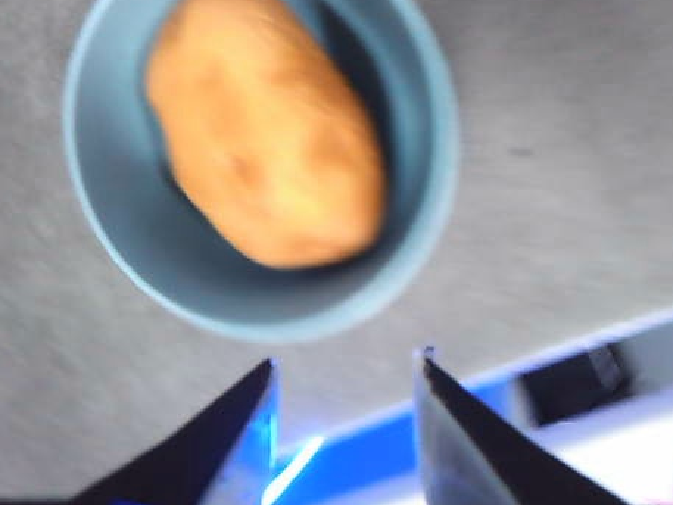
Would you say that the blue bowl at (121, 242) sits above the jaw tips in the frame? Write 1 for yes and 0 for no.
1.
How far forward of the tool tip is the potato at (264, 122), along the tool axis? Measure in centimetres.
8.8 centimetres.
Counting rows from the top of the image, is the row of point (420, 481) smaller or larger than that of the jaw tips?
Larger.
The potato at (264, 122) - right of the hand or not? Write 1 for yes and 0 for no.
0
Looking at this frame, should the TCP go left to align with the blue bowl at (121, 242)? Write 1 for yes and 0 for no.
1
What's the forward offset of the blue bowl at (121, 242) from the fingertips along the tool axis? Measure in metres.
0.099 metres.
